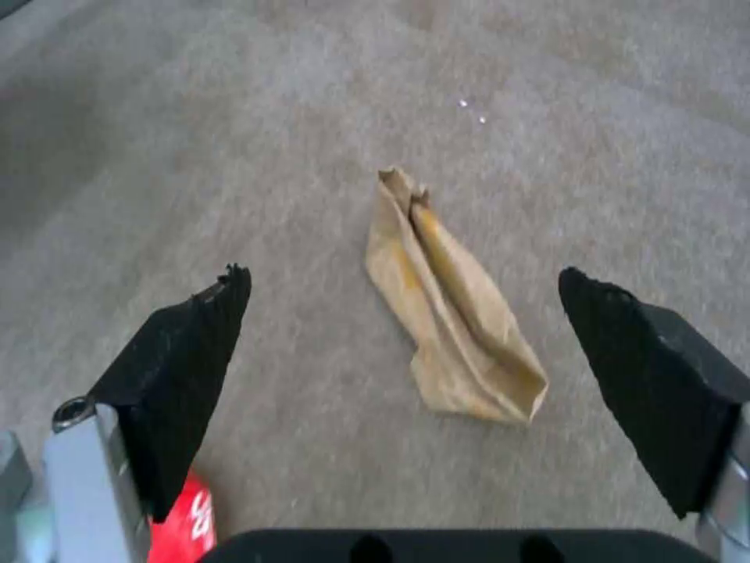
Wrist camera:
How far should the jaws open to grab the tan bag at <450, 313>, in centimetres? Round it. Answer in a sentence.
The true width of the tan bag at <450, 313> is 8 centimetres.
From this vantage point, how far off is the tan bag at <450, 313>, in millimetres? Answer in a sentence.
The tan bag at <450, 313> is at a depth of 296 millimetres.
